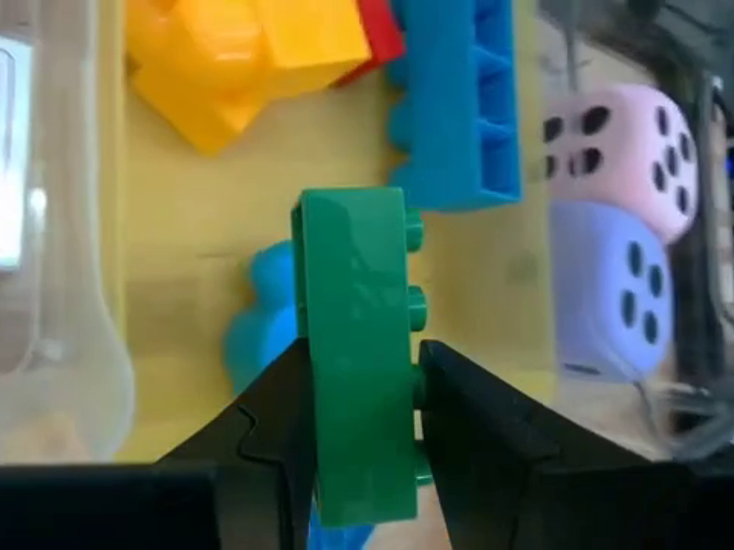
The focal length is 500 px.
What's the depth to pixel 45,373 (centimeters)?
Pixel 45,373 sits about 15.3 centimeters away.
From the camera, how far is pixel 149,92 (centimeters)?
17.1 centimeters or so.
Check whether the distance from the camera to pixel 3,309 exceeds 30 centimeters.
No.
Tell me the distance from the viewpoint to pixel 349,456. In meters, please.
0.089 meters from the camera.
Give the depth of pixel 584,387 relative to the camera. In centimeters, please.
Roughly 38.0 centimeters.
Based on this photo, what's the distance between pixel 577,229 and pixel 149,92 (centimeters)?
Roughly 19.5 centimeters.
